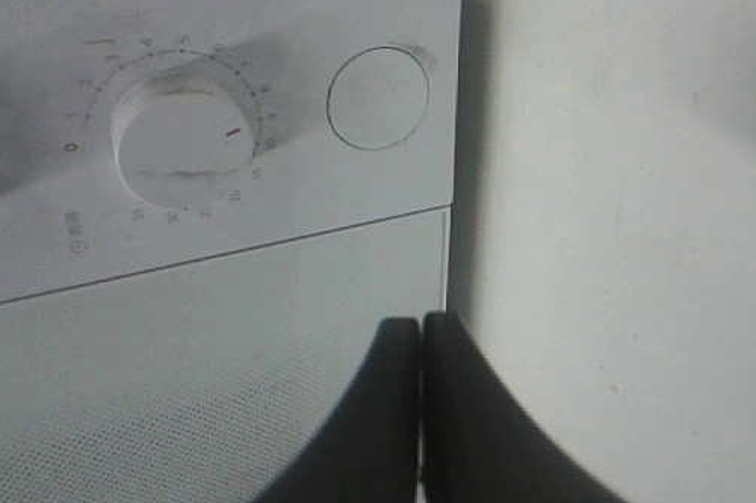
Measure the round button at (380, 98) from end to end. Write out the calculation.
True size ≈ 3.5 cm
Edge pixels: (328, 98), (430, 98)
Size in the image = 430 - 328 = 102 px
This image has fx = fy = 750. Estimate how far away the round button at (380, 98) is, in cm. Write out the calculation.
Distance = focal length × true size / size in the image = 750 × 3.5 / 102 = 25.7 cm
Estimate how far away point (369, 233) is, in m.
0.265
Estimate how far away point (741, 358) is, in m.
0.169
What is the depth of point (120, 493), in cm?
27.3
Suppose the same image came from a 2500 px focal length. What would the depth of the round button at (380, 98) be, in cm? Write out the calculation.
Distance = focal length × true size / size in the image = 2500 × 3.5 / 102 = 85.8 cm
